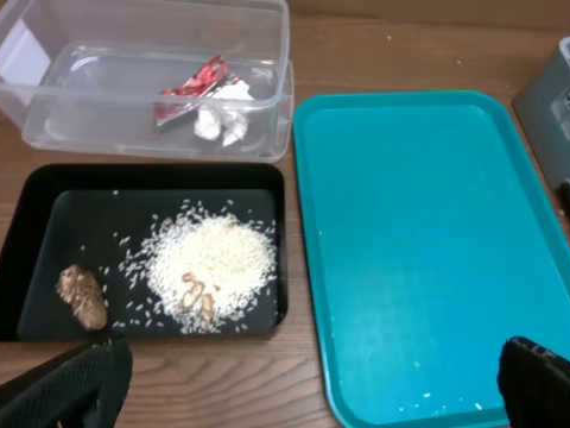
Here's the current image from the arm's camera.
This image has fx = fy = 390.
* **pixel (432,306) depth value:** 40.0 cm
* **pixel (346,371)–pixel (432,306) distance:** 11.7 cm
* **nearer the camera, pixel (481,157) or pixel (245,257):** Pixel (245,257)
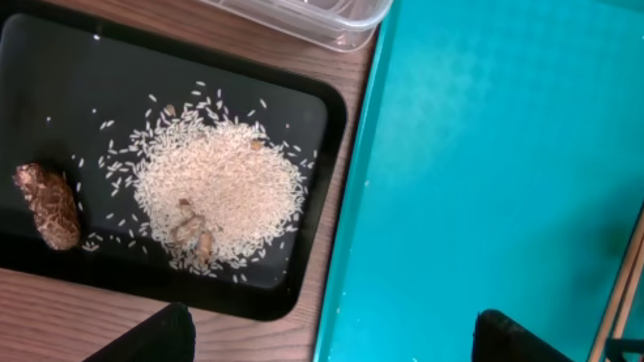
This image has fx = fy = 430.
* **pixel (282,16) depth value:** 32.7 cm
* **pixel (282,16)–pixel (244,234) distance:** 17.5 cm
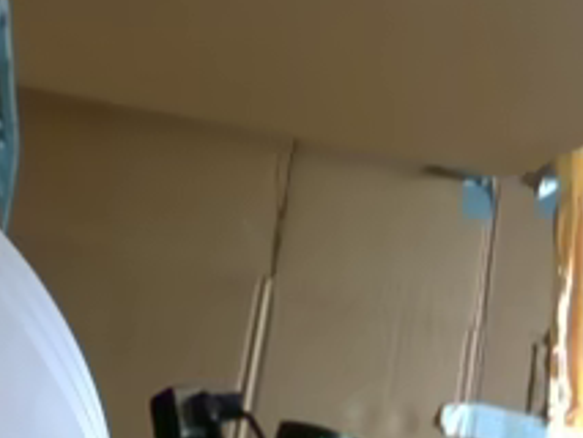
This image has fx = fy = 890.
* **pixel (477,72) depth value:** 95.3 cm
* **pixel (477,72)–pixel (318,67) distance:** 15.9 cm
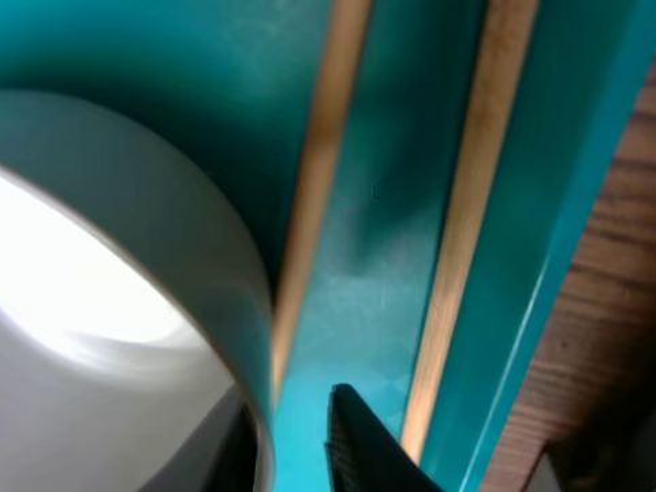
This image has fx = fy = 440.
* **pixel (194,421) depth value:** 12.5 cm
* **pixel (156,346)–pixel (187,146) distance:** 6.5 cm
